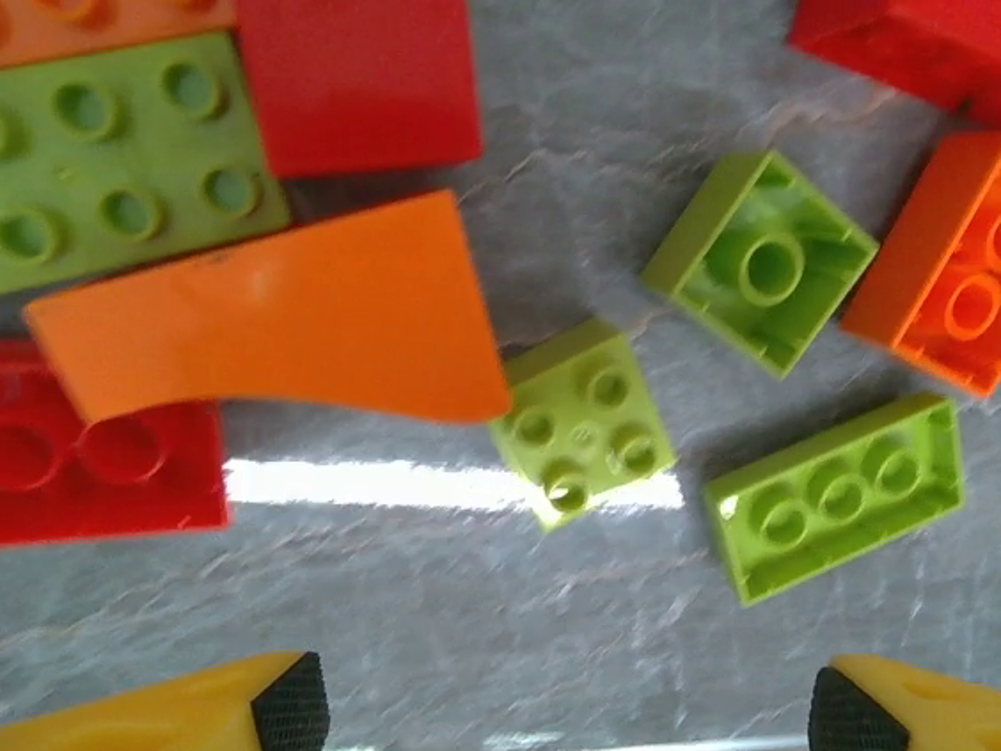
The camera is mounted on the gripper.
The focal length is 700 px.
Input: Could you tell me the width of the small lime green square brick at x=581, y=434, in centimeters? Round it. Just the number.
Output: 3
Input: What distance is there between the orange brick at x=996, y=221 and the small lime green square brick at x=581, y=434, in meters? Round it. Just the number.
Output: 0.10
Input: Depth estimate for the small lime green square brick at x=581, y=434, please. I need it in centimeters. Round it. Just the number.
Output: 14
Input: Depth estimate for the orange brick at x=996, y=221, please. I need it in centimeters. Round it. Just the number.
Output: 14
